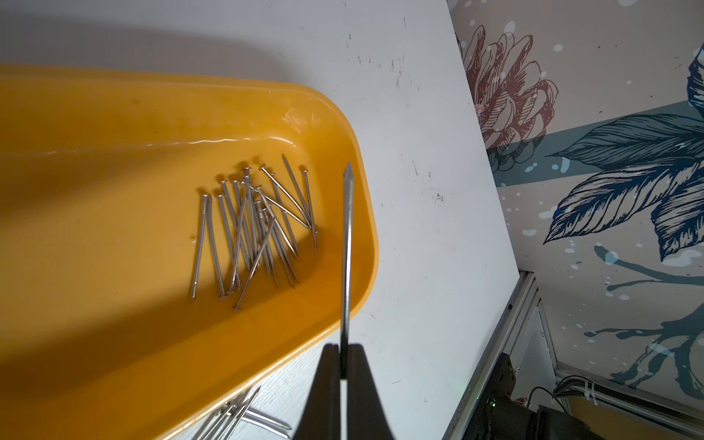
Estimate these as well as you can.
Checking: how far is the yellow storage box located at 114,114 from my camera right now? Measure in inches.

Approximately 5 in

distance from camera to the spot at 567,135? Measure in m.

Approximately 0.45 m

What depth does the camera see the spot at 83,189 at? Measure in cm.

Approximately 15 cm

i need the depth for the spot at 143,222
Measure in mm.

Approximately 167 mm

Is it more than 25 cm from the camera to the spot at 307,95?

No

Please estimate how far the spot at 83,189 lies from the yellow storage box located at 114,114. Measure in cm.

Approximately 5 cm

